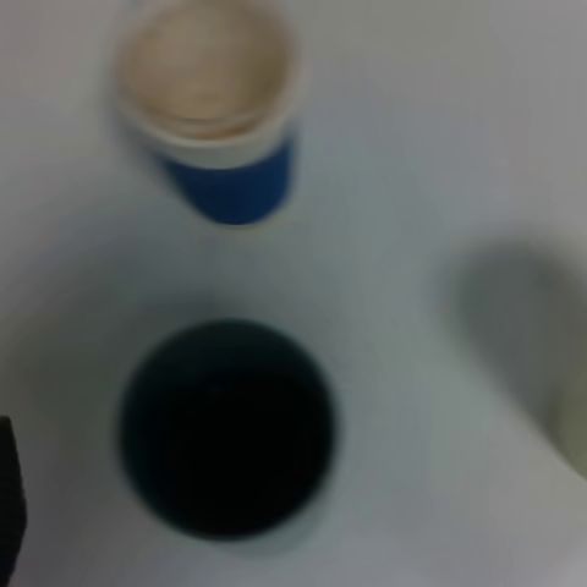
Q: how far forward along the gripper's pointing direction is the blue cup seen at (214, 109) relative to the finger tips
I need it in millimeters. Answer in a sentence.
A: To be level with the blue cup seen at (214, 109), the gripper must still advance 194 mm.
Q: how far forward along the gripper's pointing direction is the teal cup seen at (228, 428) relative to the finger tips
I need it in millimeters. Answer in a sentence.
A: To be level with the teal cup seen at (228, 428), the gripper must still advance 173 mm.
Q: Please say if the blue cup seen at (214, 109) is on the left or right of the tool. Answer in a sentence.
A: In the photo, the blue cup seen at (214, 109) is found to the left of the gripper.
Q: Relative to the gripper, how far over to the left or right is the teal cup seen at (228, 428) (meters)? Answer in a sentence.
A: The horizontal offset in the image from the tool tip to the teal cup seen at (228, 428) is 0.031 m left.
